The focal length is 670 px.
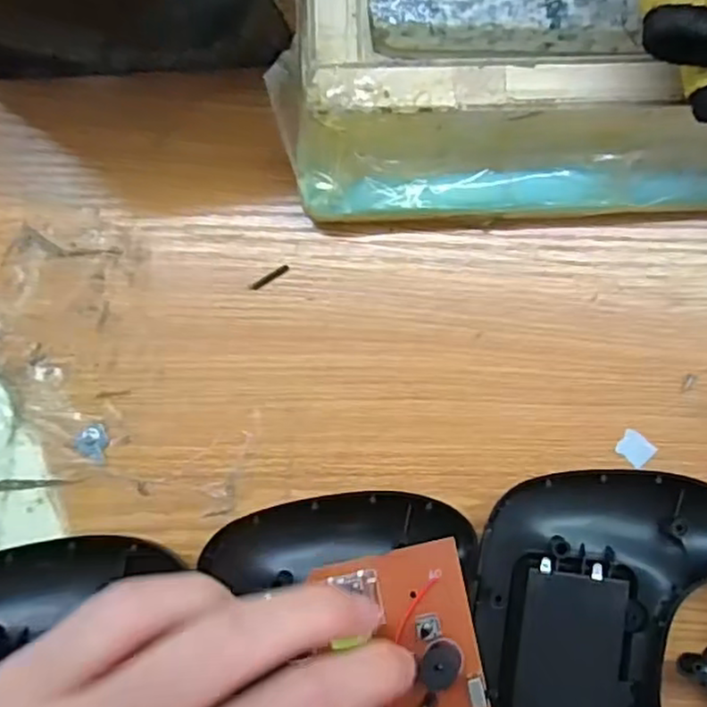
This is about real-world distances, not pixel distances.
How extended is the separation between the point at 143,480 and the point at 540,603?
144 millimetres

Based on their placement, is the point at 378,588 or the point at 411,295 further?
the point at 411,295

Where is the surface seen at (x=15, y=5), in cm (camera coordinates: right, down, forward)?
(-10.2, -11.1, 24.7)

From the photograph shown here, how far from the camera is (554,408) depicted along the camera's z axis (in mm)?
233

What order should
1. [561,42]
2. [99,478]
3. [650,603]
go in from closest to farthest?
[650,603], [561,42], [99,478]

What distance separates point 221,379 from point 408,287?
0.244ft

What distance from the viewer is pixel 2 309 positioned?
27.2 centimetres

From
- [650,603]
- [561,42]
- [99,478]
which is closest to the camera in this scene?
[650,603]

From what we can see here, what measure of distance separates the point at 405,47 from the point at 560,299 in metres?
0.11

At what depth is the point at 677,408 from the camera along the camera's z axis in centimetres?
22.5

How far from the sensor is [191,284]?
0.26 m

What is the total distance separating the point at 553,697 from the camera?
20.9cm

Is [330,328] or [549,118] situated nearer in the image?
[549,118]

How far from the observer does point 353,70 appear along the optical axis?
21.9 cm

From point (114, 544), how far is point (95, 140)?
0.15 meters

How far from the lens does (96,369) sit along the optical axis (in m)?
0.26

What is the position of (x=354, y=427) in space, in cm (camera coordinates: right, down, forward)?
(0.4, 2.7, 24.6)

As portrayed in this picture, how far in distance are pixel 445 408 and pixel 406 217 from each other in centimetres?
7.0

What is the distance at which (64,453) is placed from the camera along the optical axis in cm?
26.1

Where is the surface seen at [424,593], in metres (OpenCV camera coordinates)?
(0.024, 0.075, 0.209)

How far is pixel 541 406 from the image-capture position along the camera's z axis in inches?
9.20

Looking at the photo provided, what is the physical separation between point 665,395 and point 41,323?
0.23 meters

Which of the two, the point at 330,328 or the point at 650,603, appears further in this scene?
the point at 330,328
